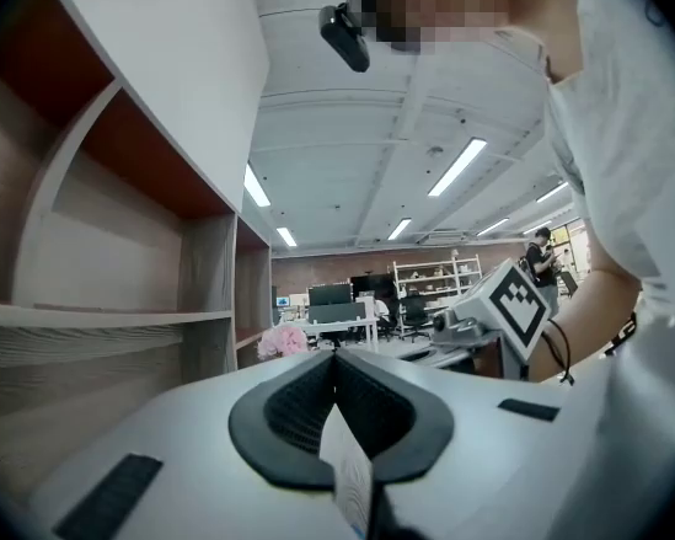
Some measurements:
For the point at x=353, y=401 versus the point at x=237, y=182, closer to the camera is the point at x=353, y=401.
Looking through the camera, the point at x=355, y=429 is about 0.09 meters away.
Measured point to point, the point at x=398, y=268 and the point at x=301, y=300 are 2.71 meters apart.
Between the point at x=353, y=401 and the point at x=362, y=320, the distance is 2.60 meters.
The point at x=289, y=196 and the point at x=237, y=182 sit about 2.57 meters from each other.
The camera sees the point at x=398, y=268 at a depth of 4.85 meters.
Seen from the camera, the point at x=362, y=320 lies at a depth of 2.59 meters.
